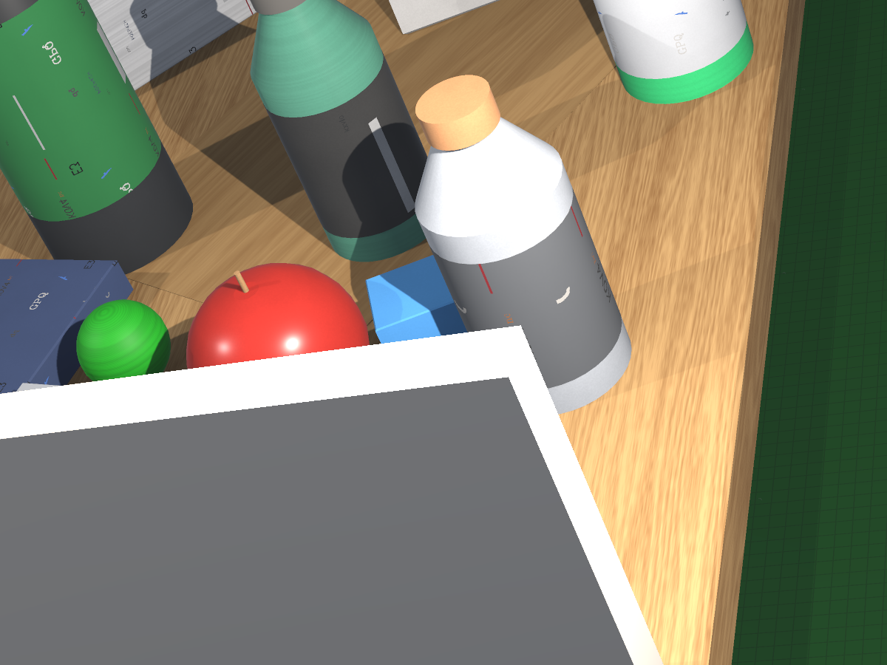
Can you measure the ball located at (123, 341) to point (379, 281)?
12.4 cm
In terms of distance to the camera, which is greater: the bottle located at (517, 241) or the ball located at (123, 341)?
the ball
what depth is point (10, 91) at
98.3 cm
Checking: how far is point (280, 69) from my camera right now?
93.0 cm
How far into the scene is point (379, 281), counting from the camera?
91.3 cm
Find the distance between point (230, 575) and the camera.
63.5 cm
